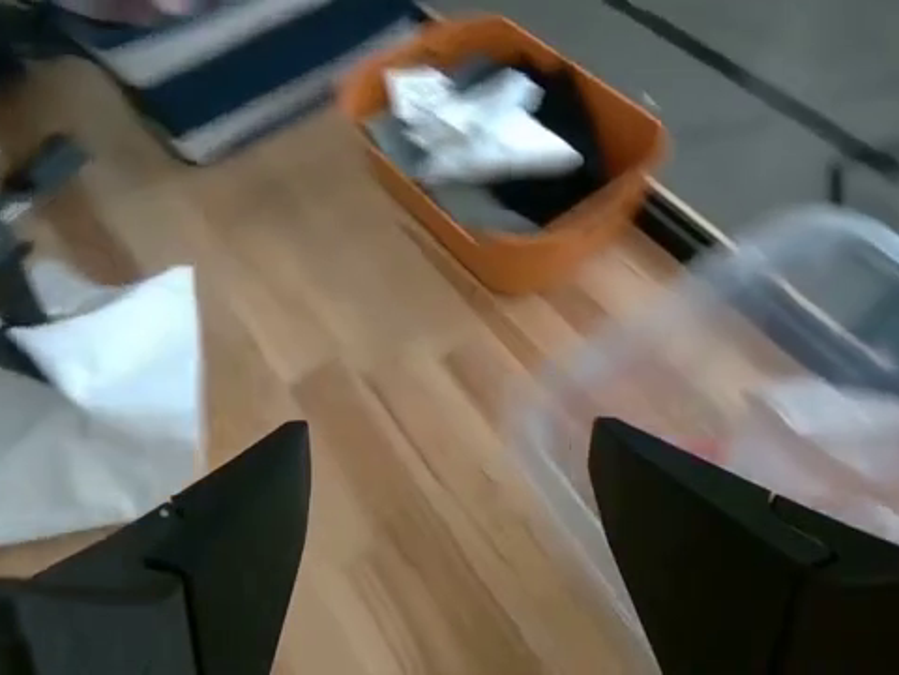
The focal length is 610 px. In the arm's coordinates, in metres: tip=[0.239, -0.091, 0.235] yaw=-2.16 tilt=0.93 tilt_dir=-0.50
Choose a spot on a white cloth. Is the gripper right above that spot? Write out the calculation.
White cloth: at (68, 456)
Where the gripper would land: (479, 624)
Error right in the picture ≈ -0.242 m
Error up in the picture ≈ 0.092 m
Picture right, in the arm's axes = (cos(yaw), sin(yaw)) = (cos(-2.16), sin(-2.16)) = (-0.556, -0.831)
Picture up, in the arm's axes = (-sin(yaw), cos(yaw)) = (0.831, -0.556)
Move = error right * picture right + error up * picture up = -0.242 * (-0.556, -0.831) + 0.092 * (0.831, -0.556) = (0.211, 0.150) m
Target = tip + move = (0.239, -0.091) + (0.211, 0.150) = (0.450, 0.059) m
Distance to move = sqrt(0.211^2 + 0.150^2) = 0.259 m
Lined up (within 0.02 m)? 0.259 >= 0.02, so no
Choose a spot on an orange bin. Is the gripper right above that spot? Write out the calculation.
Orange bin: at (523, 263)
Where the gripper would land: (479, 624)
Error right in the picture ≈ 0.041 m
Error up in the picture ≈ 0.197 m
Picture right, in the arm's axes = (cos(yaw), sin(yaw)) = (cos(-2.16), sin(-2.16)) = (-0.556, -0.831)
Picture up, in the arm's axes = (-sin(yaw), cos(yaw)) = (0.831, -0.556)
Move = error right * picture right + error up * picture up = 0.041 * (-0.556, -0.831) + 0.197 * (0.831, -0.556) = (0.141, -0.144) m
Target = tip + move = (0.239, -0.091) + (0.141, -0.144) = (0.380, -0.235) m
Distance to move = sqrt(0.141^2 + (-0.144)^2) = 0.202 m
Lined up (within 0.02 m)? 0.202 >= 0.02, so no
